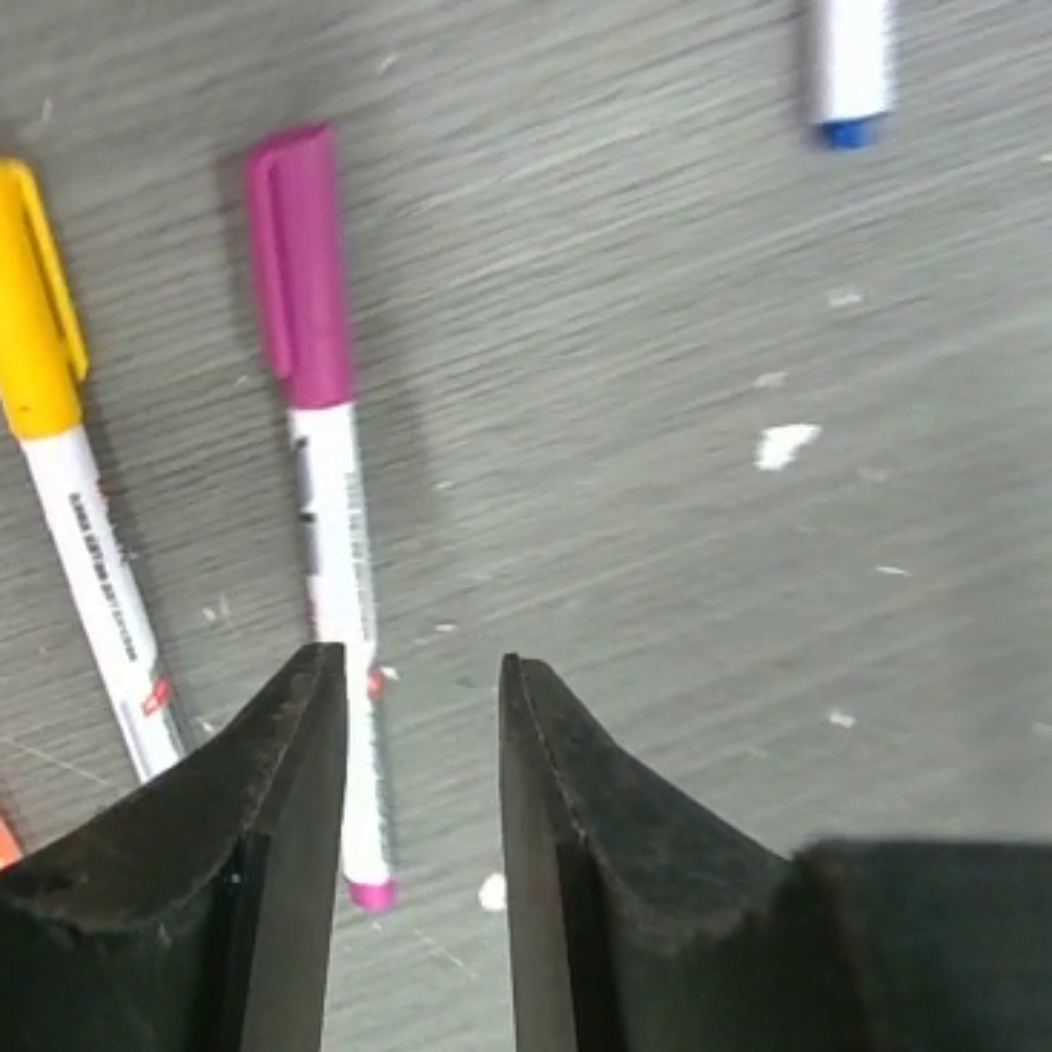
Q: With left and right reversed by mistake, which of the blue cap located at (844,136) or the magenta cap located at (296,236) would be picked as 'the one on the left'?
A: the blue cap
Q: Of the magenta cap located at (296,236) or the blue cap located at (844,136), which would a right-moving sweep hit last?
A: the blue cap
